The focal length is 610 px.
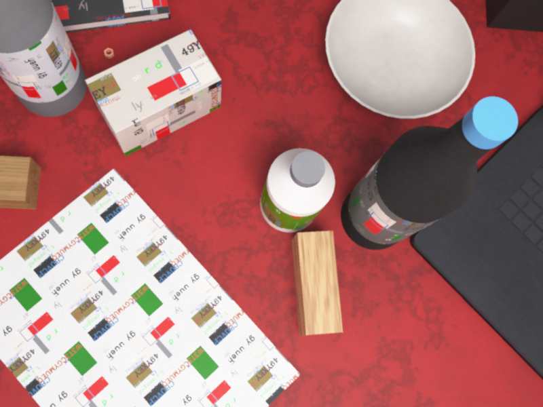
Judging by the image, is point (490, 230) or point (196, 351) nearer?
point (196, 351)

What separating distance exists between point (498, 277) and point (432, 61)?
10.33 inches

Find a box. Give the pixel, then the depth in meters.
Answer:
(157, 91), 0.612 meters

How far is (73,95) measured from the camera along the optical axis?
65.5 centimetres

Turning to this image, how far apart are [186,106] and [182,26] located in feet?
0.431

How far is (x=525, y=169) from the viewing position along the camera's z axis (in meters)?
0.700

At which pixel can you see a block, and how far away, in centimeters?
(316,283), 61.2 centimeters

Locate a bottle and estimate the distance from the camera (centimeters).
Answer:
(296, 189), 55.7 centimeters

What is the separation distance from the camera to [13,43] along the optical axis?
0.516 meters

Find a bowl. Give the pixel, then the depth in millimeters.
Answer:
[400, 54], 728 millimeters

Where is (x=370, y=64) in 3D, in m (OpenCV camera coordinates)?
(0.116, -0.164, 0.721)

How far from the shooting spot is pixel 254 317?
2.116 ft

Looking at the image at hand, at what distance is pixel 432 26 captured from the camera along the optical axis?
72.6 cm

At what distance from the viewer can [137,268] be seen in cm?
64.5

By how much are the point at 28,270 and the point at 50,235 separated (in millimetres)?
42

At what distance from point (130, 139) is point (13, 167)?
0.389 feet

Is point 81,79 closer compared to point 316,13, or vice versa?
point 81,79

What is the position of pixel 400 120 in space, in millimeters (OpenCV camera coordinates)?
(150, -97, 712)

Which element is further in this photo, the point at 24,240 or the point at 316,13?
the point at 316,13

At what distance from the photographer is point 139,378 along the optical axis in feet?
2.034

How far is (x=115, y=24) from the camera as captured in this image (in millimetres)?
705
